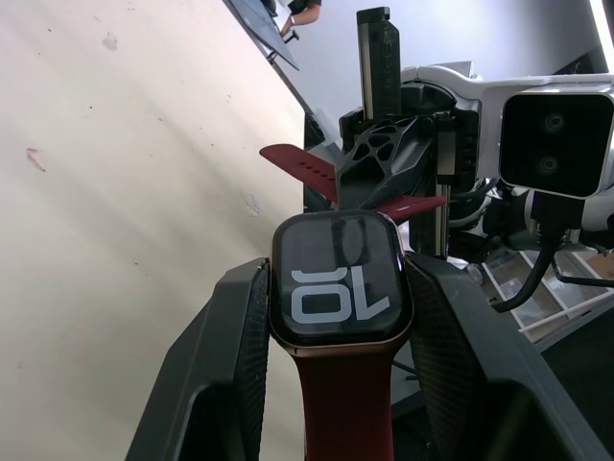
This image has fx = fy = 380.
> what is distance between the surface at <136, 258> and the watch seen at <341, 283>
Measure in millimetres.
127mm.
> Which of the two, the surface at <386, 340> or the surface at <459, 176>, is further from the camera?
The surface at <459, 176>.
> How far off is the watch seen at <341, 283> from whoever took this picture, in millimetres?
90mm.
